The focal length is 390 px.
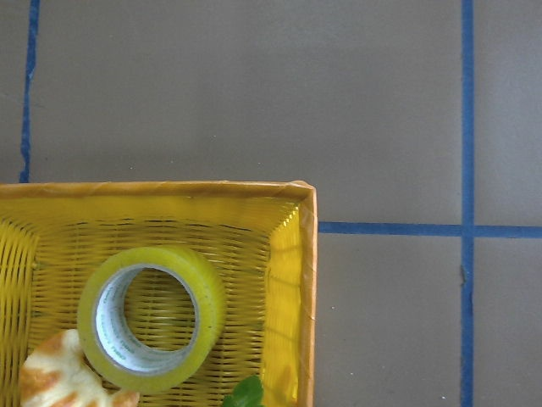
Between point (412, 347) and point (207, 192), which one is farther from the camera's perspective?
point (412, 347)

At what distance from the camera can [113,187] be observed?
29.1cm

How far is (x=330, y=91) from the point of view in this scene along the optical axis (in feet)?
1.154

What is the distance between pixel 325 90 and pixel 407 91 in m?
0.072

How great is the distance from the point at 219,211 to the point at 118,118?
14.1cm

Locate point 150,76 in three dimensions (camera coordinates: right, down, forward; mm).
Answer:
(-114, -117, 365)

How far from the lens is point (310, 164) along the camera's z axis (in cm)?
35.0

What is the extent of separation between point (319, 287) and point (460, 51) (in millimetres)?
242

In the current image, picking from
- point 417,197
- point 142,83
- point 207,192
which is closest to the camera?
point 207,192

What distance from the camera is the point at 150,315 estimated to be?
1.127ft

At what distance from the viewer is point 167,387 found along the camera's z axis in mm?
291

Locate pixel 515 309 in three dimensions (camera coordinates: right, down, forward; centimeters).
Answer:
(20.6, 9.1, 33.1)

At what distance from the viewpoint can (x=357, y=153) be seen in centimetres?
34.7

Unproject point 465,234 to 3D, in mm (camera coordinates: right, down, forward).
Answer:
(166, 28, 337)

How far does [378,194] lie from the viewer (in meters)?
0.344

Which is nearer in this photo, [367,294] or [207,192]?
[207,192]

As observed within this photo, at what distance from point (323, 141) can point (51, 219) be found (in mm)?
245

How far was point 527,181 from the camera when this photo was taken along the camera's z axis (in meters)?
0.335

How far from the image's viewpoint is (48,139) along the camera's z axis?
37.0 cm

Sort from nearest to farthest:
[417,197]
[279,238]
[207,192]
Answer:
[207,192] → [279,238] → [417,197]

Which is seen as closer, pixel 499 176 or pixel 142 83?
pixel 499 176

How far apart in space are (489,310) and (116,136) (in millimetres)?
366

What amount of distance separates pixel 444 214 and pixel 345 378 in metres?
0.165
